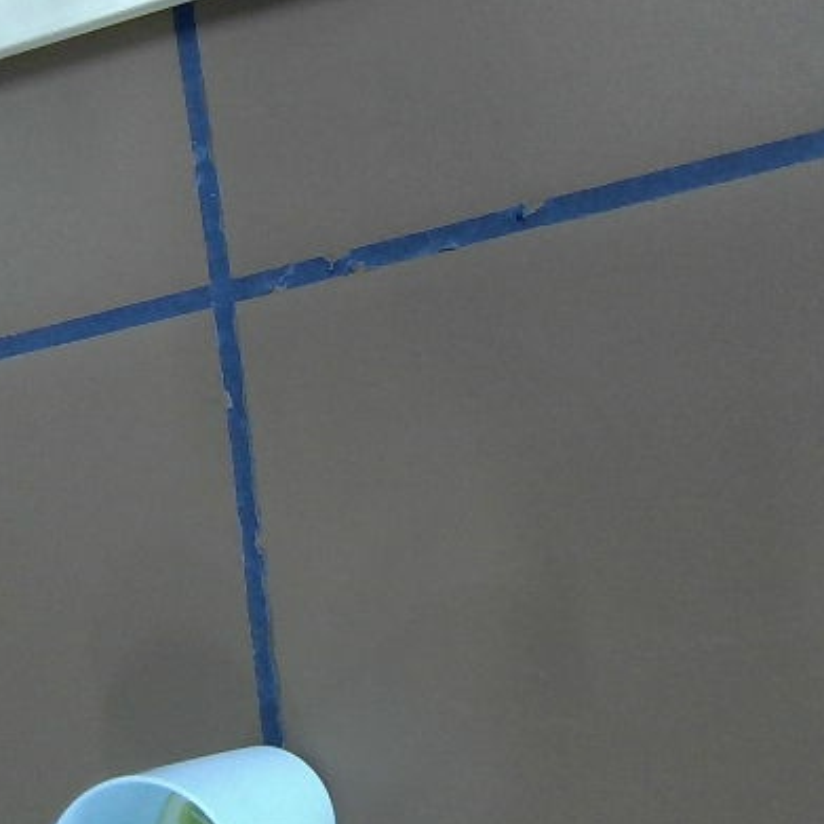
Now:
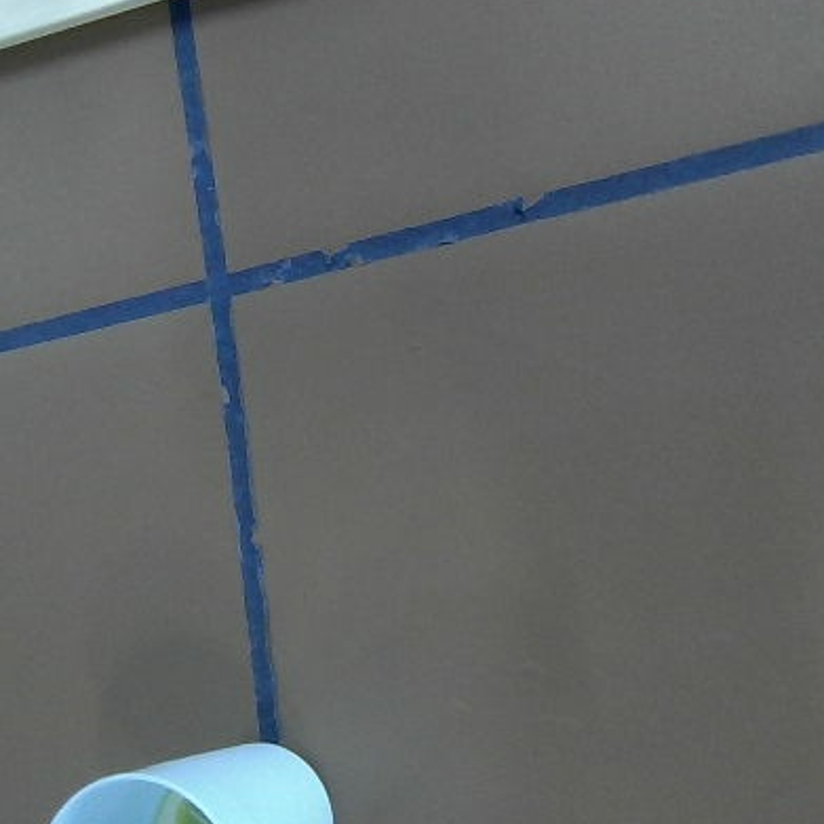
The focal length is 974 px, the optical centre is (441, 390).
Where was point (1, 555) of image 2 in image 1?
[5, 559]
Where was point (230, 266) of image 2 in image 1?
[234, 272]
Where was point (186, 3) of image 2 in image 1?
[190, 11]
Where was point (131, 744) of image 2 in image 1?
[135, 748]
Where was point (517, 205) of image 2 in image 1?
[518, 211]
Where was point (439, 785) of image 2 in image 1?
[441, 788]
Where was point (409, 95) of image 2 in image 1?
[412, 103]
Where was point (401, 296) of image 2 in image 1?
[403, 301]
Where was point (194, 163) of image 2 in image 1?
[198, 170]
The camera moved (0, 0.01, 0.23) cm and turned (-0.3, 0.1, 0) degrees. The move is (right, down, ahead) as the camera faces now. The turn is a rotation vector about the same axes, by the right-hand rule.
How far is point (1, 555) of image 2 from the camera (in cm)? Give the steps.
In image 1: (5, 559)
Lens distortion: small
Corrected for the turn = (5, 559) rotated by (0.3, -0.1, 0) degrees = (3, 554)
Shift in x = 3 - 1 = 2 px, too small to triangulate
Depth ≈ 42.1 cm
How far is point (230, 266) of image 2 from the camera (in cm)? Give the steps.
In image 1: (234, 272)
Lens distortion: small
Corrected for the turn = (234, 272) rotated by (0.3, -0.1, 0) degrees = (232, 267)
Shift in x = 232 - 230 = 2 px, too small to triangulate
Depth ≈ 39.8 cm
